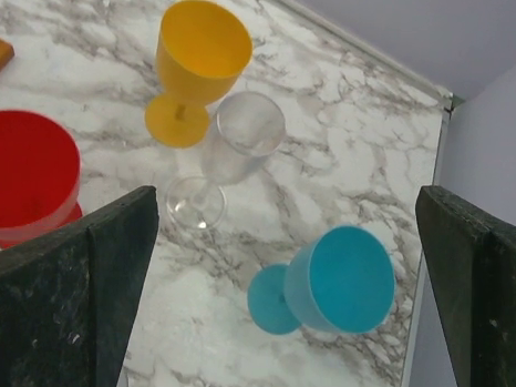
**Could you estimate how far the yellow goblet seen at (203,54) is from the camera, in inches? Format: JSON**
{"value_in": 17.2}

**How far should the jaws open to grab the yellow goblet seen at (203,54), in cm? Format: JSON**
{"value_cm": 7.7}

